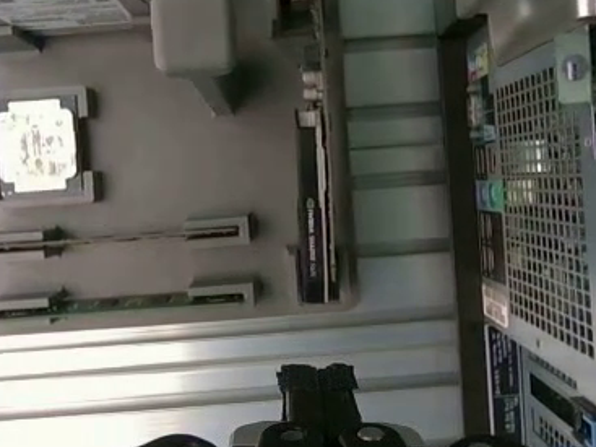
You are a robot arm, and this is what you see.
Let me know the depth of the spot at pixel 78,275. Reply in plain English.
The camera is 0.36 m from the spot at pixel 78,275.
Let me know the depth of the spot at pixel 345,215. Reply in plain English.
The camera is 0.36 m from the spot at pixel 345,215.
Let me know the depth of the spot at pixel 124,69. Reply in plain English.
The camera is 0.35 m from the spot at pixel 124,69.
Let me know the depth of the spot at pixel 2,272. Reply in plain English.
The camera is 0.36 m from the spot at pixel 2,272.
